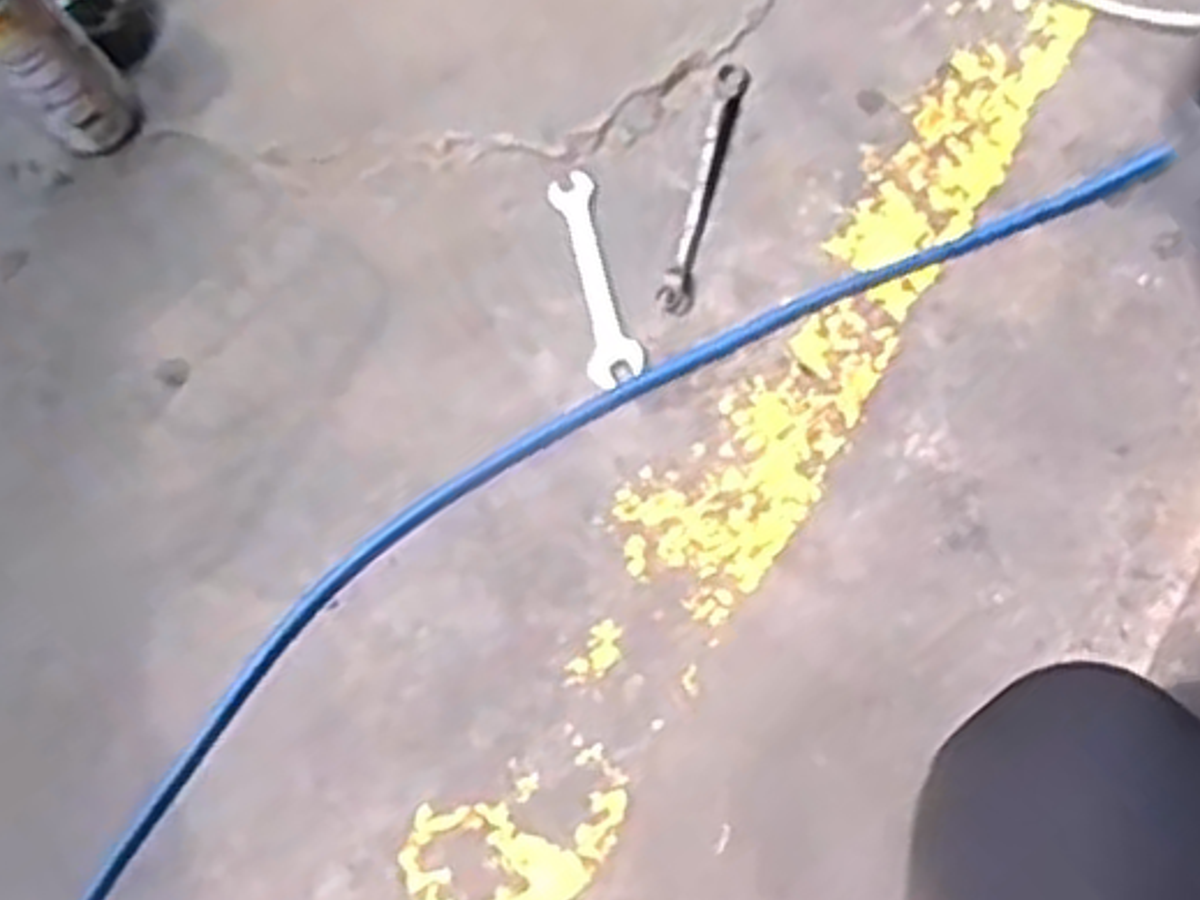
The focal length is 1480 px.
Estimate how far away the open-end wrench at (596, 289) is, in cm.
102.8
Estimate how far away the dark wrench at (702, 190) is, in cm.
103.3
